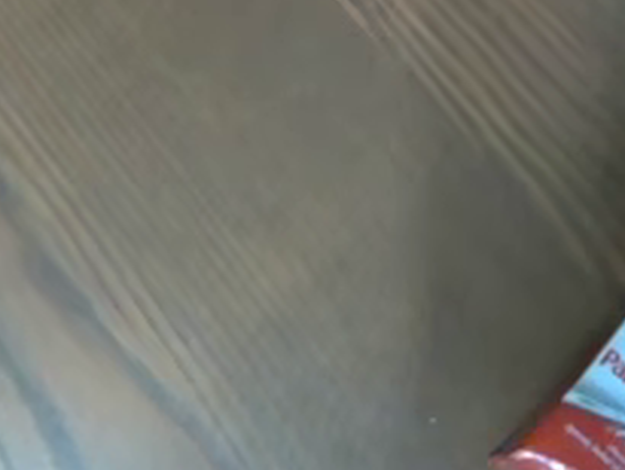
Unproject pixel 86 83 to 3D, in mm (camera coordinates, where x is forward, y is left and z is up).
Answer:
(478, 112, 75)

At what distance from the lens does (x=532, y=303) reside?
18.52 inches

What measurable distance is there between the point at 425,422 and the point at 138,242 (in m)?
0.15

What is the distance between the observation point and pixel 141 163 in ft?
1.54

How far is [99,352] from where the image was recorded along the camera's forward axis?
1.464ft

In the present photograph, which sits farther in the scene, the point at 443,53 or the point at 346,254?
the point at 443,53

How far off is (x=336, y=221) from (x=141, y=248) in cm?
9.2

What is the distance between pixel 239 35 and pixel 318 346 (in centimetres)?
15.9

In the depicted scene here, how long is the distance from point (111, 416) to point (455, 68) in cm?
23.5

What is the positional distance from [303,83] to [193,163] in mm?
68

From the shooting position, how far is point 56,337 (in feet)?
1.46

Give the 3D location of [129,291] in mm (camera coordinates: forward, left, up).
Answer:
(454, 85, -26)

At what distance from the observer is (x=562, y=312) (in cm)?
47.1

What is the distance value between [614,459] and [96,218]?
0.24 m

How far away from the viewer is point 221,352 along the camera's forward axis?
0.45 meters

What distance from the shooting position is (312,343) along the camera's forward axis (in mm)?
456

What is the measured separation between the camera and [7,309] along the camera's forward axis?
447mm

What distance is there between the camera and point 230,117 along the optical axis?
0.48 m

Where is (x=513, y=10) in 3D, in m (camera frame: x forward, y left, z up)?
(0.508, -0.101, 0.114)
